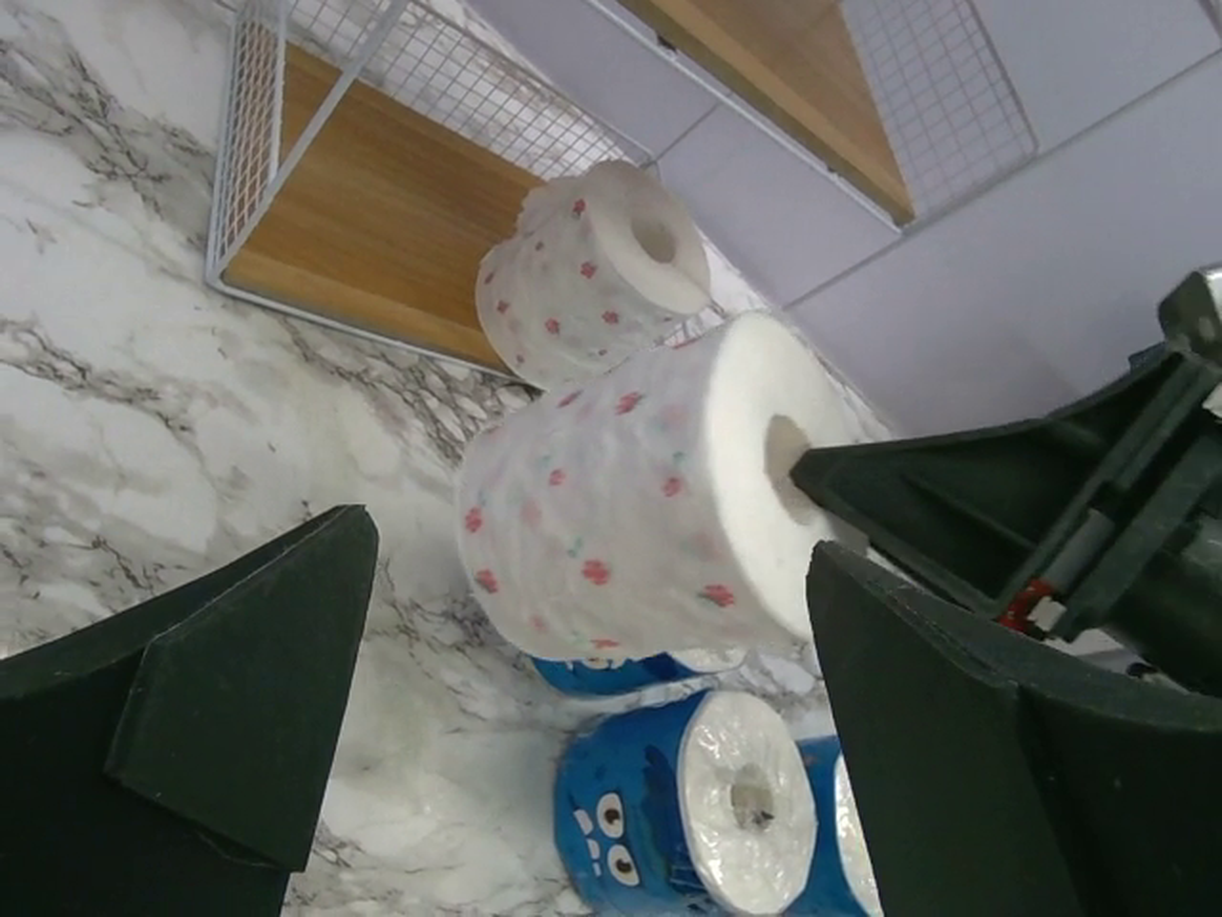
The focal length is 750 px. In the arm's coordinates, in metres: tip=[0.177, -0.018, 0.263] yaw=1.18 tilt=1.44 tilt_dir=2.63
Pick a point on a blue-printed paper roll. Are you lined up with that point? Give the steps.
Blue-printed paper roll: pixel (684, 803)
Spot straight below the gripper: (192, 733)
Gap right in the picture ≈ 0.197 m
Gap up in the picture ≈ -0.022 m
Picture right, in the arm's axes = (cos(yaw), sin(yaw)) = (cos(1.18), sin(1.18)) = (0.381, 0.925)
Picture up, in the arm's axes = (-sin(yaw), cos(yaw)) = (-0.925, 0.381)
Move = gap right * picture right + gap up * picture up = 0.197 * (0.381, 0.925) + (-0.022) * (-0.925, 0.381) = (0.095, 0.174) m
Goal = tip + move = (0.177, -0.018) + (0.095, 0.174) = (0.272, 0.156) m
Length of the move = sqrt(0.095^2 + 0.174^2) = 0.198 m
Lined up (within 0.02 m)? 0.198 >= 0.02, so no
